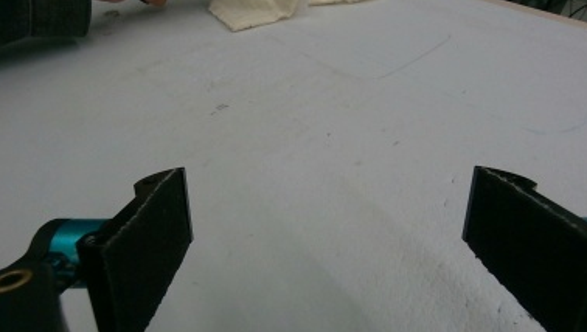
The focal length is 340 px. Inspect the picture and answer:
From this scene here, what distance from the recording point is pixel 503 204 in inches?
3.31

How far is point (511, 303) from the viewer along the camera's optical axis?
0.480 ft

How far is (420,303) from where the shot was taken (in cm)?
14.7

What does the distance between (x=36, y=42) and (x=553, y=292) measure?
1.422 feet

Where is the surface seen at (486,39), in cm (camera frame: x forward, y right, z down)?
(32.5, 18.5, -12.1)

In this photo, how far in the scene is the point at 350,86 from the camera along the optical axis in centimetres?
26.9

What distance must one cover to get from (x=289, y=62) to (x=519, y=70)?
19.4 centimetres

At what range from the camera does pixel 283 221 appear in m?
0.179

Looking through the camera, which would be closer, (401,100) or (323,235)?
(323,235)

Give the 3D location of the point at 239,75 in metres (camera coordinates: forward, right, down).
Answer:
(0.283, -0.045, -0.076)

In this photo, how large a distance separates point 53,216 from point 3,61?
0.726 ft

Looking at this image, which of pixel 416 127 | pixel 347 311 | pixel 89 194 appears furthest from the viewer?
pixel 416 127

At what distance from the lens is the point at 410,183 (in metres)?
0.196

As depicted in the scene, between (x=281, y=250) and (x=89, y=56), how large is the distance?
274 millimetres

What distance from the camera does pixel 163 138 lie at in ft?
0.743

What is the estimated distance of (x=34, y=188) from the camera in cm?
19.8

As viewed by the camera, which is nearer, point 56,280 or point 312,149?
point 56,280

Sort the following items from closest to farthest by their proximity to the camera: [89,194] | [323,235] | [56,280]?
1. [56,280]
2. [323,235]
3. [89,194]

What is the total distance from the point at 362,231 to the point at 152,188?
0.387 feet

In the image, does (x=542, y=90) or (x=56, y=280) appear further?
(x=542, y=90)

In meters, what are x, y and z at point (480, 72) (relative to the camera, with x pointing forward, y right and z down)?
(0.283, 0.156, -0.078)

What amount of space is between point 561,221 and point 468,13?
377 millimetres

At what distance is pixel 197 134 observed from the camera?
0.752 ft
